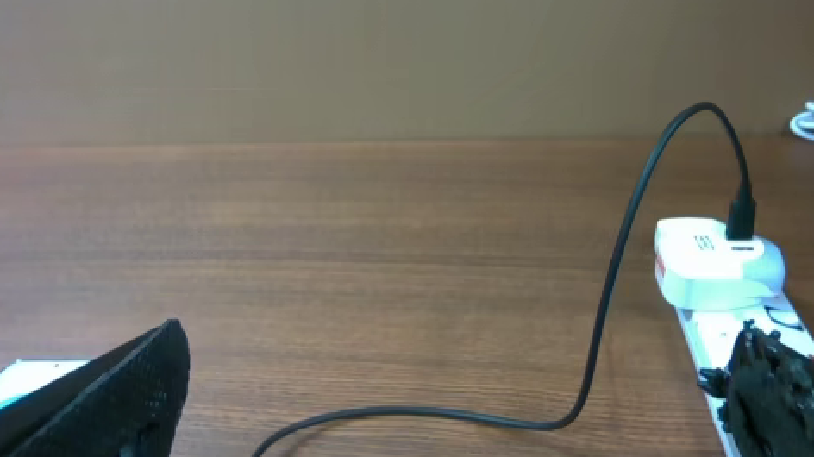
<question>Please report the left/right offset of the white adapter located at 718,273 from the gripper. A rough figure will do. Reply in plain English.</question>
<answer>From here, 147 mm to the right.</answer>
<question>How far must I push the gripper forward so the fingertips line up with the white adapter located at 718,273? A rough figure will do. Reply in plain English.</question>
<answer>Around 189 mm forward.</answer>
